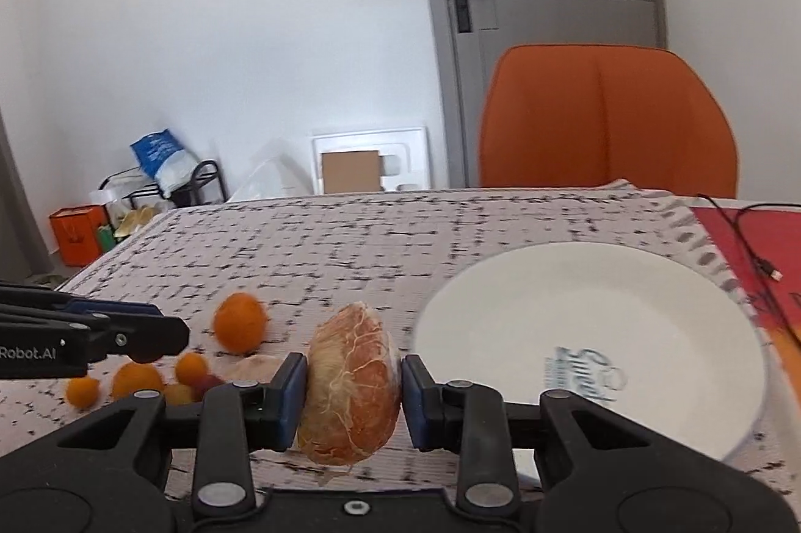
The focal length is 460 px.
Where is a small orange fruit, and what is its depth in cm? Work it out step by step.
Pixel: (240, 321)
Edges: (221, 304), (261, 343)
Span in the image = sqrt((261 - 221)^2 + (343 - 304)^2) = 56 px
Real span ≈ 3.9 cm
Depth = focal length * real span / span in the image = 460 * 3.9 / 56 = 32.0 cm
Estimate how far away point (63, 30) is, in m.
1.815
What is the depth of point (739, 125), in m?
0.860
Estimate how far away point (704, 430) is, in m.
0.160
